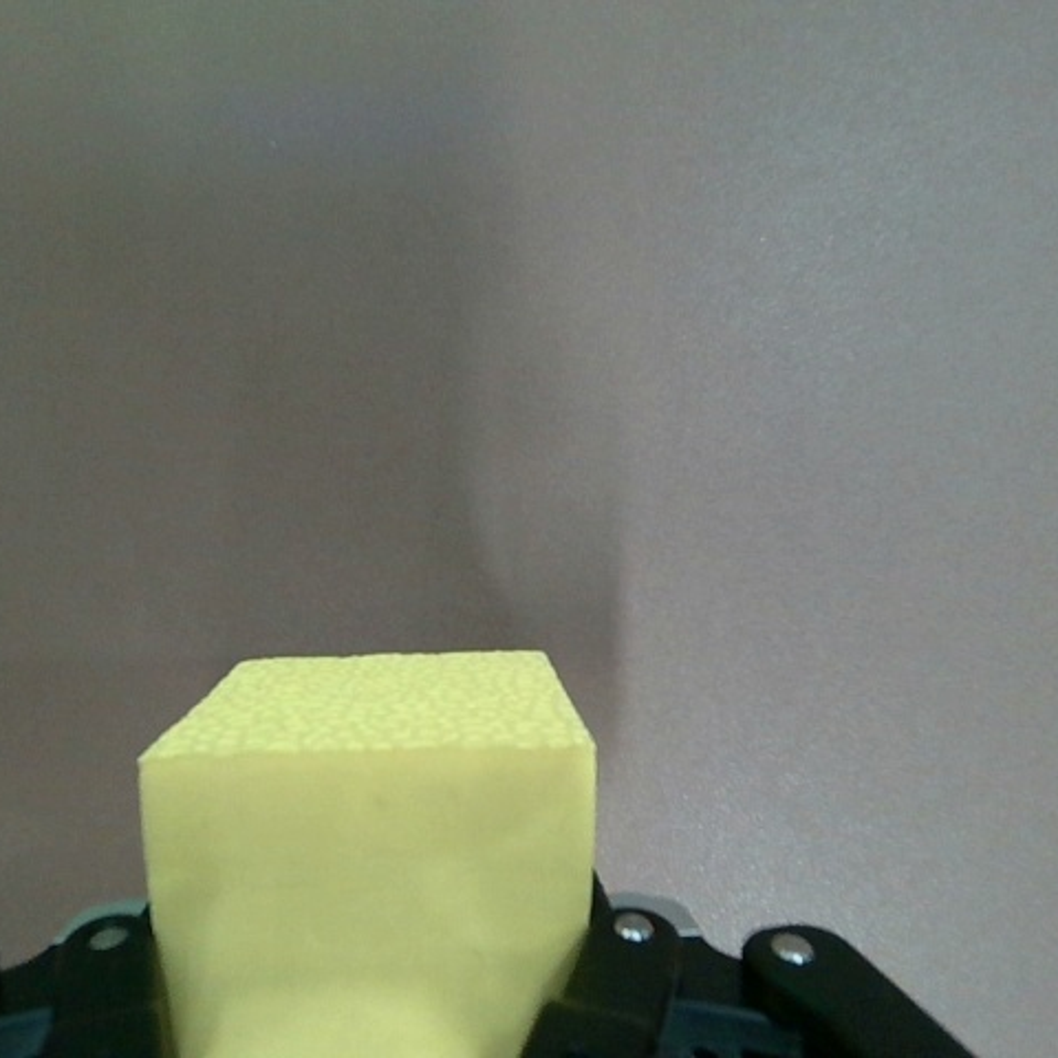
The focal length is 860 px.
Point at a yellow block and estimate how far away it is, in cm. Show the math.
Location: (371, 825)
Endpoints: (146, 855), (591, 855)
Size in the image = 591 - 146 = 445 px
Real size ~ 5.6 cm
Depth = focal length * real size / size in the image = 860 * 5.6 / 445 = 10.8 cm
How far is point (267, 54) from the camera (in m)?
0.206
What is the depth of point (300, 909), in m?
0.106
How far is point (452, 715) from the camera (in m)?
0.120
